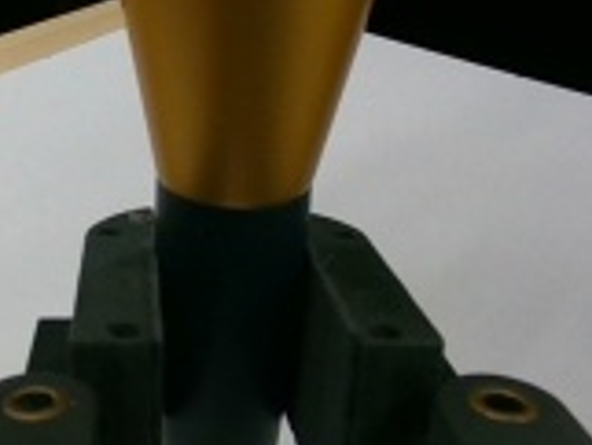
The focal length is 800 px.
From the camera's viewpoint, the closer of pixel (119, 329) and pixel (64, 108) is pixel (119, 329).
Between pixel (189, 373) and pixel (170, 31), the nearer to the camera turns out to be pixel (170, 31).
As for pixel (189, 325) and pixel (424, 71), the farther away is pixel (424, 71).
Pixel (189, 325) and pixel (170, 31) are 33 mm apart.
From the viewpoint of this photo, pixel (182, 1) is 67 mm away.
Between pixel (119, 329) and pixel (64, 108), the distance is 407 mm.
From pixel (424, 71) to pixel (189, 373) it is 499 mm.
